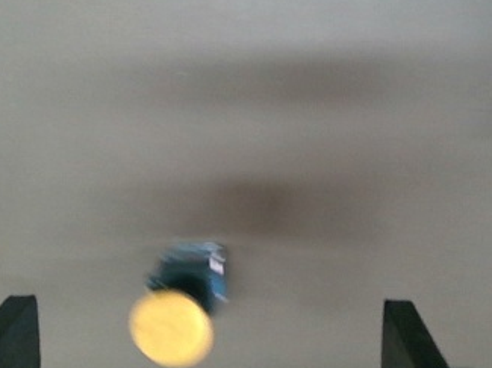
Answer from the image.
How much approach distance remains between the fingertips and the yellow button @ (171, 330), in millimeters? Measured along the approach axis, the fingertips are short of the yellow button @ (171, 330) by 117 millimeters.
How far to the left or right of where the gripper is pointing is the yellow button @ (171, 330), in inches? The TCP must translate sideways to align with the yellow button @ (171, 330), by 1.1 inches left.
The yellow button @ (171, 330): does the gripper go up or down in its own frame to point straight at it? In the gripper frame, pointing straight at the yellow button @ (171, 330) requires the gripper to move down.
